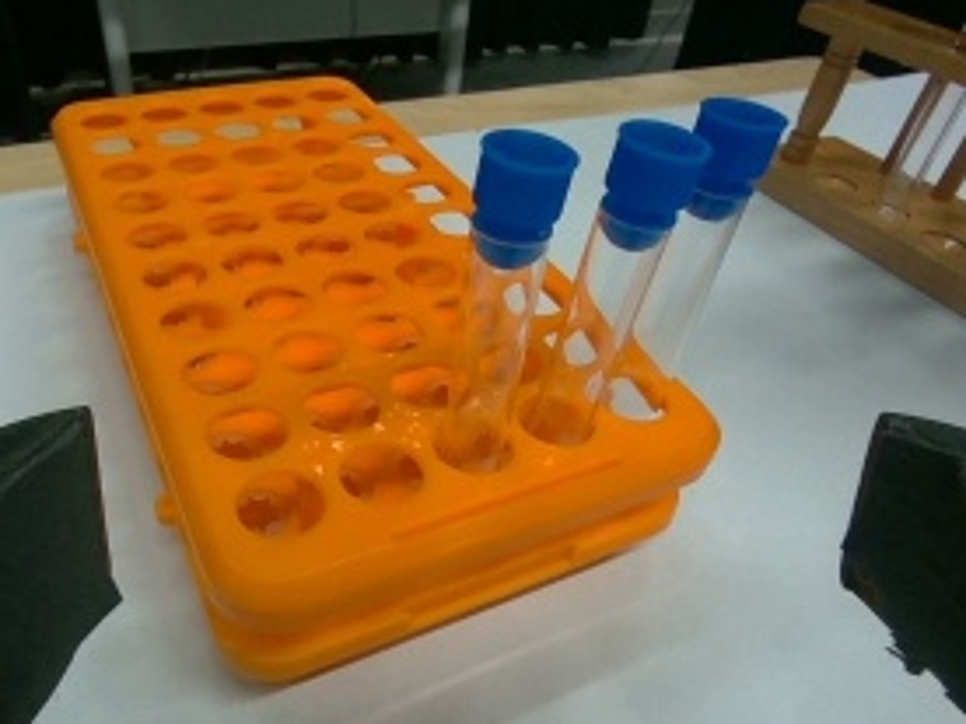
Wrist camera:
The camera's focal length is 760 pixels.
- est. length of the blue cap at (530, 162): 0.02 m.
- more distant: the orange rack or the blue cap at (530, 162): The orange rack.
